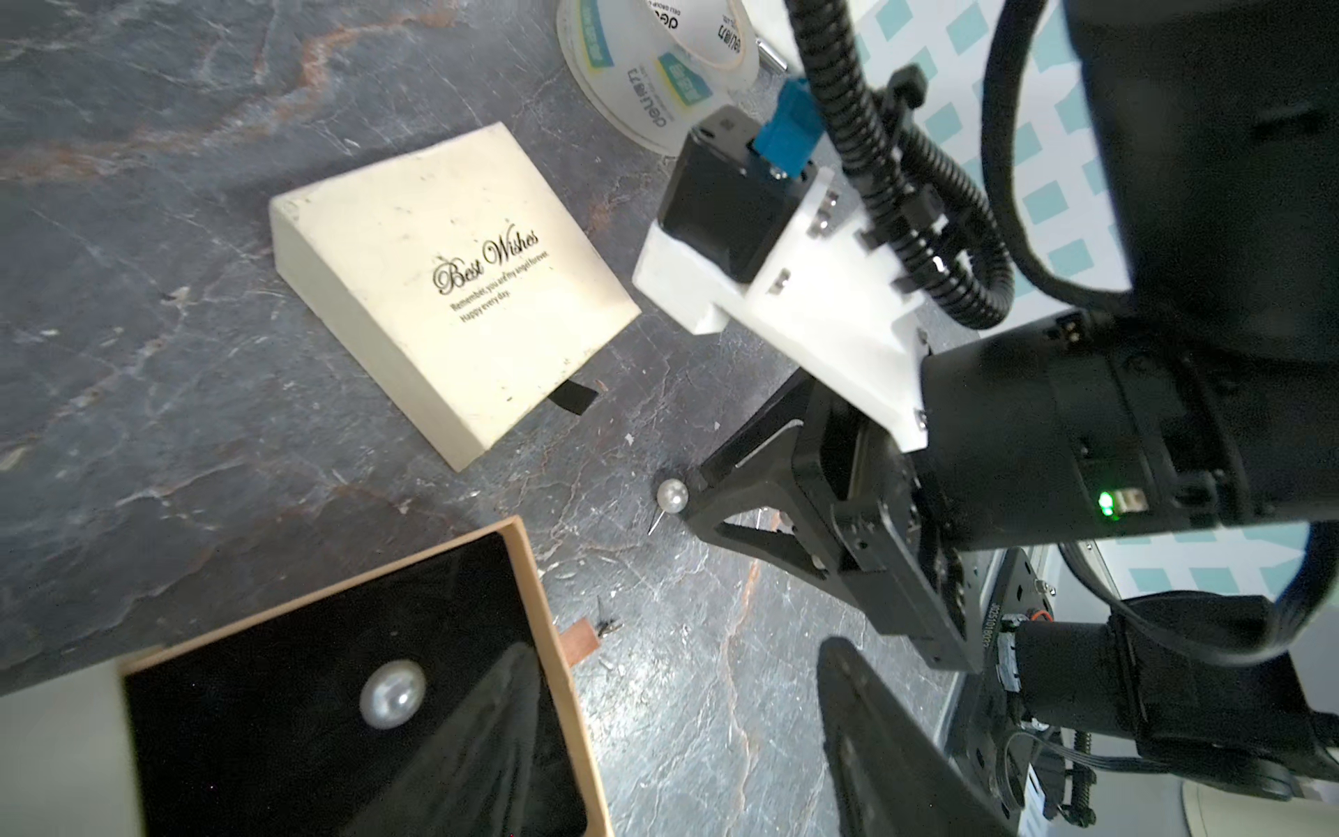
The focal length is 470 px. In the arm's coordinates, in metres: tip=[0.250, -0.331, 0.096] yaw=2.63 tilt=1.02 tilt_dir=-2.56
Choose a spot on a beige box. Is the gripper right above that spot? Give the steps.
Beige box: at (434, 251)
Going straight down, the gripper lands at: (570, 655)
Gap right in the image ≈ -0.055 m
Gap up in the image ≈ 0.103 m
Image right, in the arm's axes = (cos(yaw), sin(yaw)) = (cos(2.63), sin(2.63)) = (-0.872, 0.490)
Image up, in the arm's axes = (-sin(yaw), cos(yaw)) = (-0.490, -0.872)
Move = gap right · image right + gap up · image up = -0.055 · (-0.872, 0.490) + 0.103 · (-0.490, -0.872) = (-0.003, -0.117) m
Goal = tip + move = (0.250, -0.331) + (-0.003, -0.117) = (0.247, -0.448) m
Distance to move = √((-0.003)² + (-0.117)²) = 0.117 m
Lined up (within 0.02 m)? 0.117 ≥ 0.02, so no
